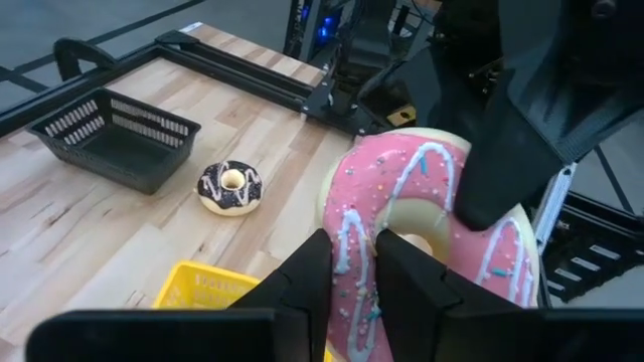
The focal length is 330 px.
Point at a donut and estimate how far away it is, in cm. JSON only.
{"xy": [228, 185], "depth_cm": 41.8}
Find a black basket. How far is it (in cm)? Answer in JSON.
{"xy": [108, 134], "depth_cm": 45.4}
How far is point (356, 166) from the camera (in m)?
0.10
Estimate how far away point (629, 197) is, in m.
2.38
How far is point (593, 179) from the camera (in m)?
2.47
